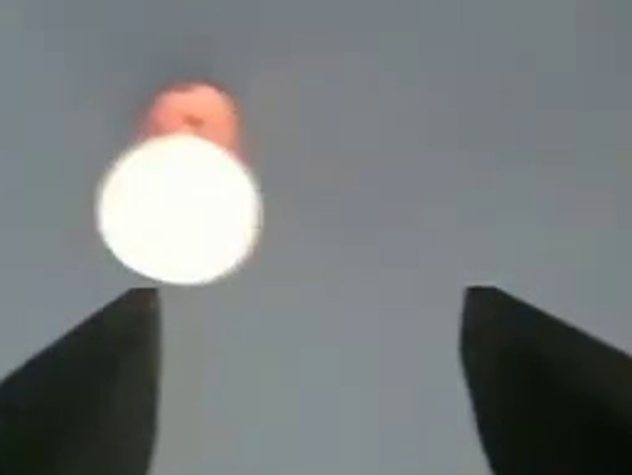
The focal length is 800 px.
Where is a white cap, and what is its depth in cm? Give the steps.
Pixel: (180, 205)
Endpoints: (97, 210), (261, 210)
Size in pixels = 261 - 97 = 164 px
Physical size ~ 2.9 cm
Depth = focal length * physical size / size in pixels = 800 * 2.9 / 164 = 14.1 cm
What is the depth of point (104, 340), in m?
0.085
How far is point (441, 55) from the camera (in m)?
0.193
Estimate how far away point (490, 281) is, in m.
0.211
